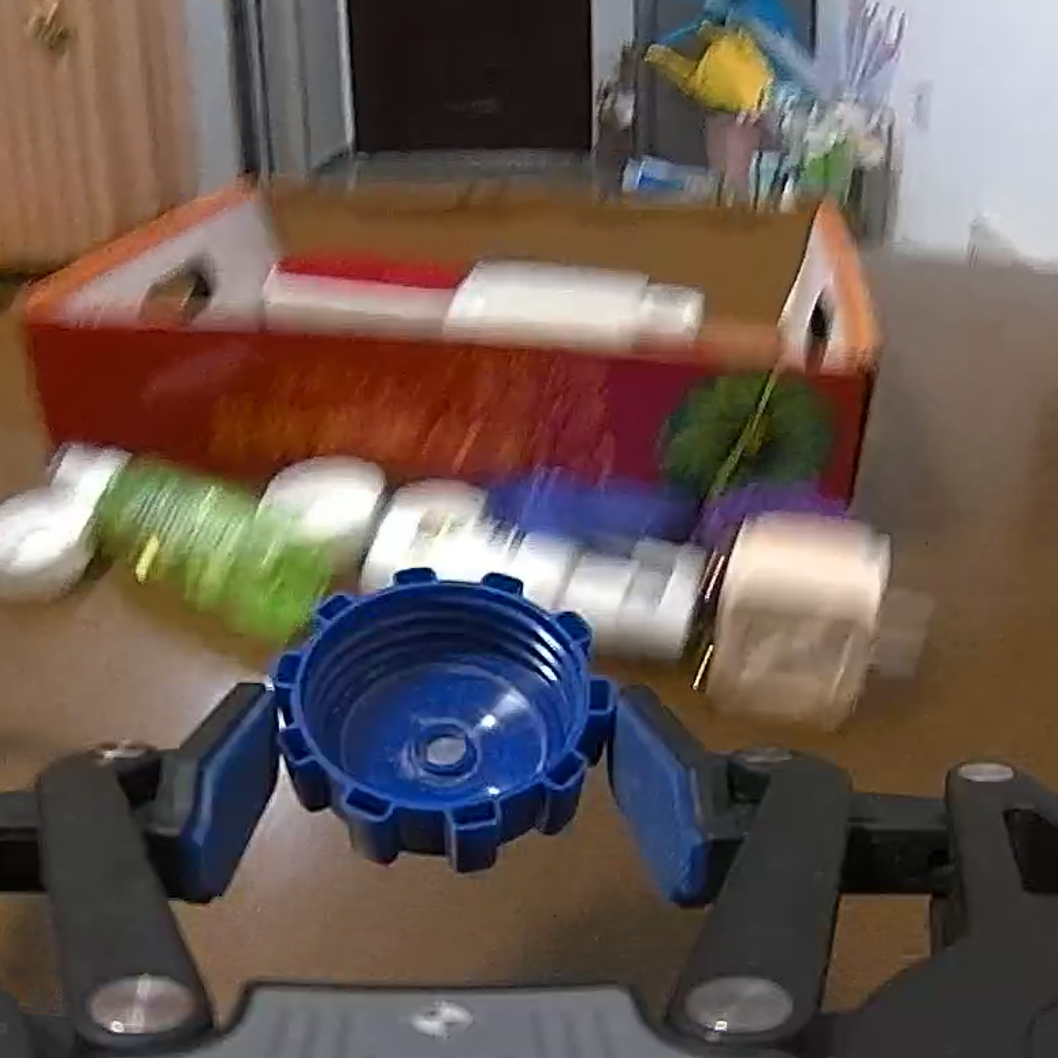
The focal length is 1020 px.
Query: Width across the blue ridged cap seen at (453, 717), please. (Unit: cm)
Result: 4.4 cm
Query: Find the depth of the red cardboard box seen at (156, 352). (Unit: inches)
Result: 14.6 in
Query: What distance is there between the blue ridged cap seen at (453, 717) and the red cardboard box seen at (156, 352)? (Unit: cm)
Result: 26.2 cm
